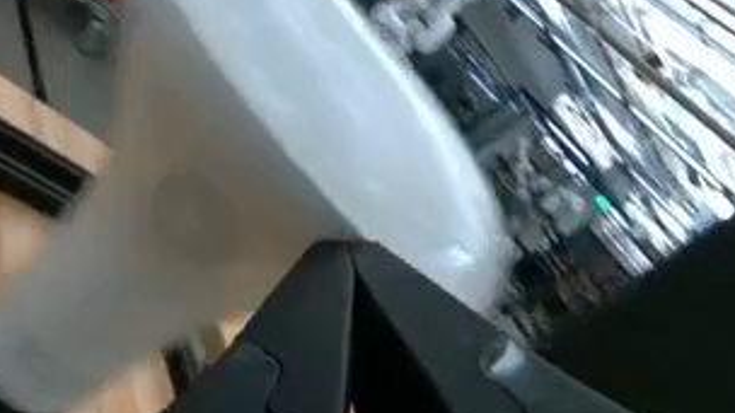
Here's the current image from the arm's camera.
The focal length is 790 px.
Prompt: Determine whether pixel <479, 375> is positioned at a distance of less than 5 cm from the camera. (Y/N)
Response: N.

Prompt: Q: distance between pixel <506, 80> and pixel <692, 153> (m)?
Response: Around 1.248 m, point to point.

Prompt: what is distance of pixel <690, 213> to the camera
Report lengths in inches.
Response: It's about 205.3 in away.

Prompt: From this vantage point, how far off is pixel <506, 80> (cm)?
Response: Close to 544.0 cm.

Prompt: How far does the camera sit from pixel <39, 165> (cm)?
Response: Close to 64.1 cm.

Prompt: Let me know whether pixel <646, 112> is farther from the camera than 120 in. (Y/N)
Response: Y.

